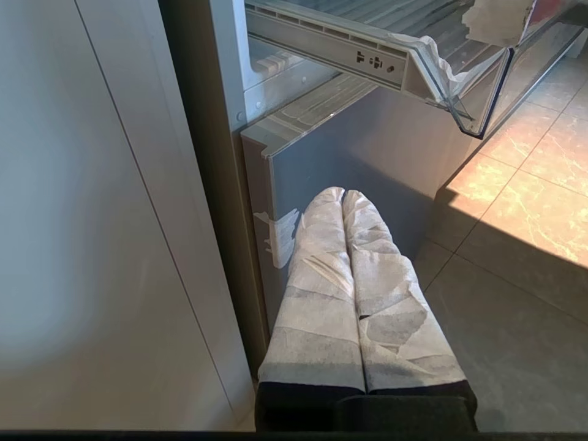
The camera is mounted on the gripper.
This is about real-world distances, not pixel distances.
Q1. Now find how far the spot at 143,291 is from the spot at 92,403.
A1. Roughly 0.17 meters

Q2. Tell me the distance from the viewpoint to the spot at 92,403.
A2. Roughly 0.52 meters

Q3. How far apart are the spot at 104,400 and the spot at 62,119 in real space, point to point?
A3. Roughly 0.39 meters

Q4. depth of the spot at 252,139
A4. Roughly 0.44 meters

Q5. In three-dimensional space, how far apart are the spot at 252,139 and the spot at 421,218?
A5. Roughly 0.74 meters

